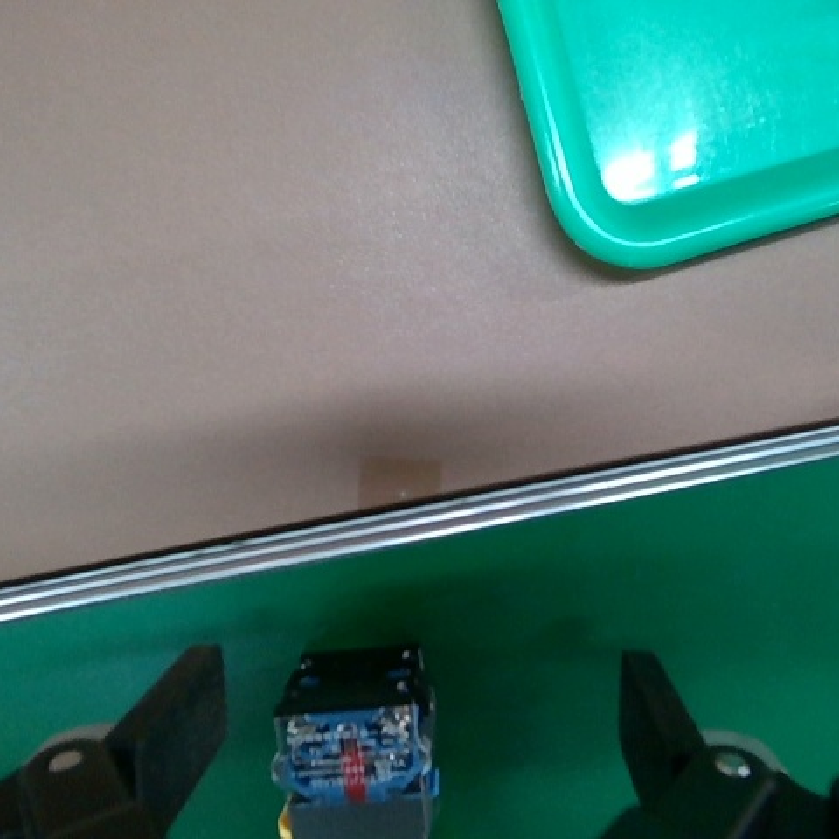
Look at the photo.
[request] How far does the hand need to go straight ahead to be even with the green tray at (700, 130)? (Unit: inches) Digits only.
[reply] 3.1
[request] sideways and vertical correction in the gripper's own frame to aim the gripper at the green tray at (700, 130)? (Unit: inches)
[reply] 3.5 right and 5.9 up
